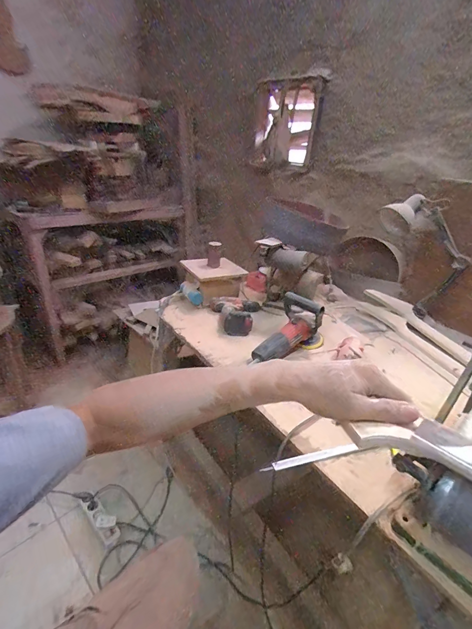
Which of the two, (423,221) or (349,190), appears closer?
(423,221)

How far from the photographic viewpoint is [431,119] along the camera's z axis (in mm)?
1154

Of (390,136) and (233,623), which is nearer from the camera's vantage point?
(233,623)

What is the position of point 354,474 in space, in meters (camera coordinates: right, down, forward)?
(0.221, 0.298, 0.582)

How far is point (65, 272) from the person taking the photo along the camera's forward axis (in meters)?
1.636

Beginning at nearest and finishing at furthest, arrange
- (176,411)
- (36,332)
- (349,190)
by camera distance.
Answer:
(176,411)
(349,190)
(36,332)

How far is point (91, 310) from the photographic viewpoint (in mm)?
1831

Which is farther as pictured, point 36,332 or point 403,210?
point 36,332

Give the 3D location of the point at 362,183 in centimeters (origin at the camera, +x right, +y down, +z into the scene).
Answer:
(57.0, -58.8, 140.9)

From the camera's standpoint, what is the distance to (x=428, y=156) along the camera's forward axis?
1209 mm

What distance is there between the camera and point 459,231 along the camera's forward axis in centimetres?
102.5

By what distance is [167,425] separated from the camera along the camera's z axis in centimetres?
35.6

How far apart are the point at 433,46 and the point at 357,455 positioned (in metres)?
1.317

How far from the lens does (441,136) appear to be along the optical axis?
45.66 inches

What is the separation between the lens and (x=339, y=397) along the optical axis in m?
0.324

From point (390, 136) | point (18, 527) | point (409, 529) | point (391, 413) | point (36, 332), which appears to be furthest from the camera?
point (36, 332)

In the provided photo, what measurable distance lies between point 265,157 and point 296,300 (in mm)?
1041

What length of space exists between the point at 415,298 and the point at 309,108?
987mm

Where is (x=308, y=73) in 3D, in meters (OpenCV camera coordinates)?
(0.313, -1.042, 1.356)

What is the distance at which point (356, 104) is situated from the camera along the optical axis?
1.276m

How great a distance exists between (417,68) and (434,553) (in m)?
1.418

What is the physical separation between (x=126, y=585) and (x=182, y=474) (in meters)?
0.719

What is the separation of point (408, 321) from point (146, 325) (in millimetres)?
1185
